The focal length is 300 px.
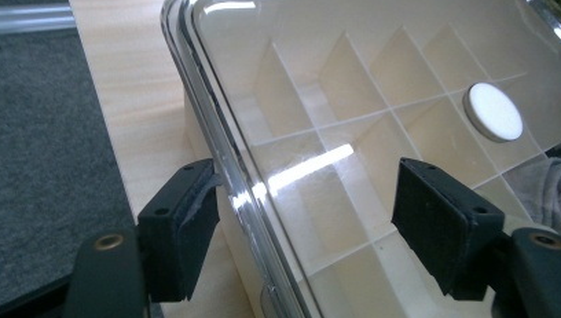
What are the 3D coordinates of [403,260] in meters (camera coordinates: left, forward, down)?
(-0.082, 0.198, 0.068)

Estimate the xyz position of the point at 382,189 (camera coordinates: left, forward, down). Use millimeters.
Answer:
(-71, 208, 21)

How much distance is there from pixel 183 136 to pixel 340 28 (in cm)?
12.4

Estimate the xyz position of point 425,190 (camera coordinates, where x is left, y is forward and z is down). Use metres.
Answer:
(-0.040, 0.082, 0.009)

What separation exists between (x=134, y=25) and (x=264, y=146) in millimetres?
143

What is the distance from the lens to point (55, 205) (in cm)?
70.9

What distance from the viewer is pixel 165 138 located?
0.602 feet

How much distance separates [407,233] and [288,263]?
1.54 inches

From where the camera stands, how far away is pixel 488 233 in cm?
6.7

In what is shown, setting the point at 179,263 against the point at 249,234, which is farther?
the point at 249,234

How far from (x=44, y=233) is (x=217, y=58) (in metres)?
0.762

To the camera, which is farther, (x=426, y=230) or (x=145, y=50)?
(x=145, y=50)

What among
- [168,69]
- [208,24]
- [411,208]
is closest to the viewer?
[411,208]

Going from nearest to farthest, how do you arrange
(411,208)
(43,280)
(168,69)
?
(411,208)
(168,69)
(43,280)

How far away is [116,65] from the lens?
0.630 feet

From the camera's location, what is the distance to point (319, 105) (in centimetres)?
22.8

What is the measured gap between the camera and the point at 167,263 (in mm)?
67

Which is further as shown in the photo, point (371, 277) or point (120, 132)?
point (120, 132)

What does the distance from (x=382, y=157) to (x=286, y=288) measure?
0.136 m

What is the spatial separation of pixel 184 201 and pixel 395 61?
220 mm

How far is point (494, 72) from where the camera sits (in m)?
0.274

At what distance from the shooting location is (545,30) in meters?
0.242

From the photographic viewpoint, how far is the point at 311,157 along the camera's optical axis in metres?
0.169
